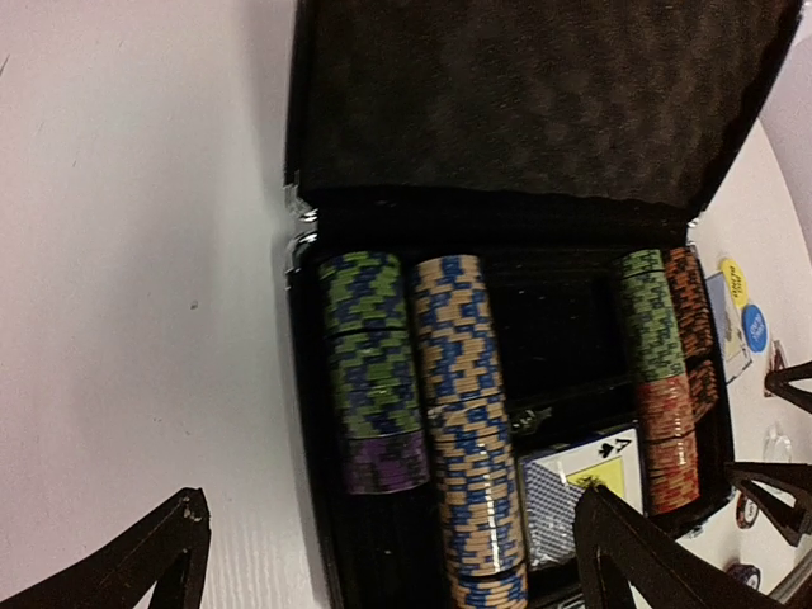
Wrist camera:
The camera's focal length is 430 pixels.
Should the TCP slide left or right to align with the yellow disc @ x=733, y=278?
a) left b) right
b
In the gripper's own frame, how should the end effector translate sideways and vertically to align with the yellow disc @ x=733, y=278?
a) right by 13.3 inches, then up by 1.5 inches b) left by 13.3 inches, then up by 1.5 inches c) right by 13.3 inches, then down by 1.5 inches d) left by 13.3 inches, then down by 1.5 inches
c
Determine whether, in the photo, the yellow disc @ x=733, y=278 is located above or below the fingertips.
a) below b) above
b
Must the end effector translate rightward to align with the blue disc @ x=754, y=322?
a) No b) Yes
b
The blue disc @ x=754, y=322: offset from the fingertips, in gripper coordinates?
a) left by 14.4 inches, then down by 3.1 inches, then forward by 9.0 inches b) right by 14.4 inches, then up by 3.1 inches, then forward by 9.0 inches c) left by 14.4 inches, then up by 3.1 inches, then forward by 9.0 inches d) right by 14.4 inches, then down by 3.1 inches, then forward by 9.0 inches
d
